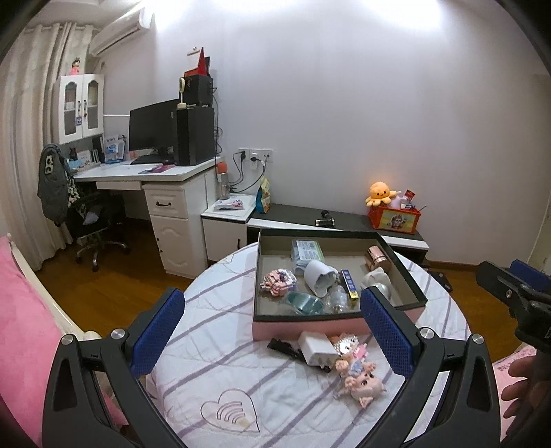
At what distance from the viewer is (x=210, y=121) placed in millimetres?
1252

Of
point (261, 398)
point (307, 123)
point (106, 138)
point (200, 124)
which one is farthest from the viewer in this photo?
point (106, 138)

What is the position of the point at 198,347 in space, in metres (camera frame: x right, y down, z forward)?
(-0.101, 0.170, 0.251)

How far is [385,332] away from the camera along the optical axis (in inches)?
2.93

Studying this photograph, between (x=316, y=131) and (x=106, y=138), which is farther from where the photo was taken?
(x=106, y=138)

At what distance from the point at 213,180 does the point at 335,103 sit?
0.964m

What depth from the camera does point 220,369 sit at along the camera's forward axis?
0.226m

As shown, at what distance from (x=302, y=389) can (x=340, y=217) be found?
1.272 meters

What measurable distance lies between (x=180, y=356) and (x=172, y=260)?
120.9 centimetres

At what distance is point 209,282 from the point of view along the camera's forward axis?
375 mm

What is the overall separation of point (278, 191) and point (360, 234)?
1.095 metres

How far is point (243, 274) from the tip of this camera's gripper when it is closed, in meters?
0.284

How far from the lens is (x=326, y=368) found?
226 millimetres

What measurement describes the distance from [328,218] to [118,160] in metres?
1.944

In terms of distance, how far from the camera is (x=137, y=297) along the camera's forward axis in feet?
3.773

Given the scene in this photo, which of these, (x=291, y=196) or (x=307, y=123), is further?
(x=291, y=196)

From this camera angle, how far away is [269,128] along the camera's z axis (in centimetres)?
132.8

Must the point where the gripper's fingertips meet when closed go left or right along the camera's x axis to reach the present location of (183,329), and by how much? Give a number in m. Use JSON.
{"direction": "left", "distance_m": 0.131}

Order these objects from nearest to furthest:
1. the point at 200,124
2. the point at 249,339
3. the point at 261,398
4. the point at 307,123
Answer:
the point at 261,398 → the point at 249,339 → the point at 200,124 → the point at 307,123

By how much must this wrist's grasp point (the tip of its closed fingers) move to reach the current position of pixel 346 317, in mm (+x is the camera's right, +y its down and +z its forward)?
(103, 89, 126)

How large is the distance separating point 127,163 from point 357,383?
199.0cm

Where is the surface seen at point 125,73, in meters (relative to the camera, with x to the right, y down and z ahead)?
(-1.375, -1.455, 1.247)

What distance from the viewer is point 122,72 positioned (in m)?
1.248

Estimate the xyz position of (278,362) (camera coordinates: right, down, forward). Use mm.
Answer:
(10, 182, 242)

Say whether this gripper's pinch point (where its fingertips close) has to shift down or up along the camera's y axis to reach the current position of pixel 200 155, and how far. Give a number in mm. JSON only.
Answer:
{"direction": "up", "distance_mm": 482}

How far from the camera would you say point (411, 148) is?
1.163 metres

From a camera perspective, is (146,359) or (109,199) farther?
(109,199)
